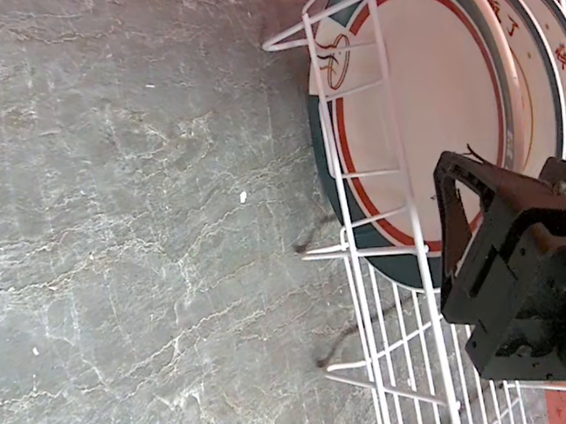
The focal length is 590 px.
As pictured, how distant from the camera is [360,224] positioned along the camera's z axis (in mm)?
434

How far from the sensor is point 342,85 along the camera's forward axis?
43.5cm

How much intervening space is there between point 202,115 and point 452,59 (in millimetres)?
156

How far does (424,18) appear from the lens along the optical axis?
14.07 inches

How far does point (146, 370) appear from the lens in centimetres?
33.7

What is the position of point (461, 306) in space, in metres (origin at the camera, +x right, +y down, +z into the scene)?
(0.074, 0.037, 0.269)

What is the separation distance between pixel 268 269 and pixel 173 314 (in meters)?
0.087

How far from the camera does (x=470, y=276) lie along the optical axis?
0.265 meters

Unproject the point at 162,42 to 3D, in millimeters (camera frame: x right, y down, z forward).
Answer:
(-80, -103, 367)

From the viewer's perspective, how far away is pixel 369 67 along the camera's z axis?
41.6 cm

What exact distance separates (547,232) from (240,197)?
0.716 feet

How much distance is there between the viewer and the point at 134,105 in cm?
34.6

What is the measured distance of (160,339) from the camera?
1.136ft

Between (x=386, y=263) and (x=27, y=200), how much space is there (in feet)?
0.758

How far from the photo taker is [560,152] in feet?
1.126

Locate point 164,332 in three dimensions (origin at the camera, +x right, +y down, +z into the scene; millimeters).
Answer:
(-73, 66, 349)
